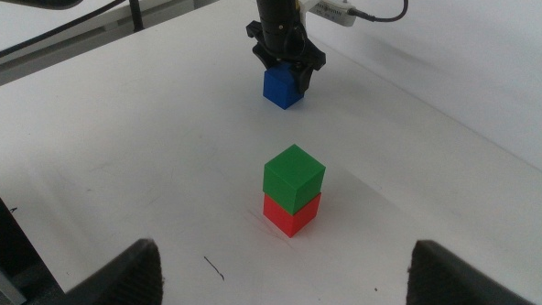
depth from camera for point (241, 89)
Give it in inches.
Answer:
approximately 27.6 inches
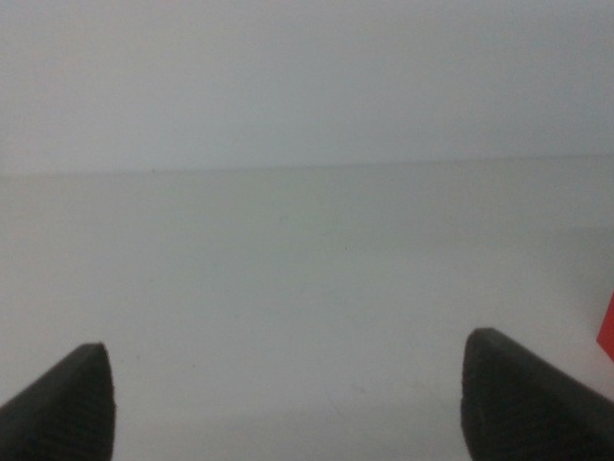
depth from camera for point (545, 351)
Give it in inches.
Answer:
approximately 15.9 inches
